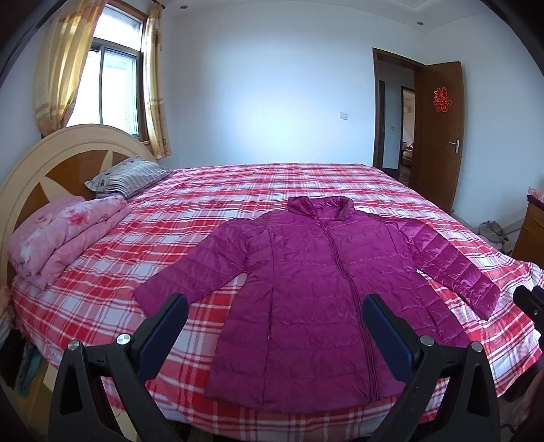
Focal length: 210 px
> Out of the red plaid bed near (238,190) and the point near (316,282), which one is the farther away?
the red plaid bed
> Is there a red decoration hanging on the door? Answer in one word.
Yes
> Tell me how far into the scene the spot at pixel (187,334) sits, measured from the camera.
0.291 meters
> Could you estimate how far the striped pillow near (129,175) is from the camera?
0.996 meters
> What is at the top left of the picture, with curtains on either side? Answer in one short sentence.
It is a window.
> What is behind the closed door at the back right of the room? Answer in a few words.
The door is open, not closed.
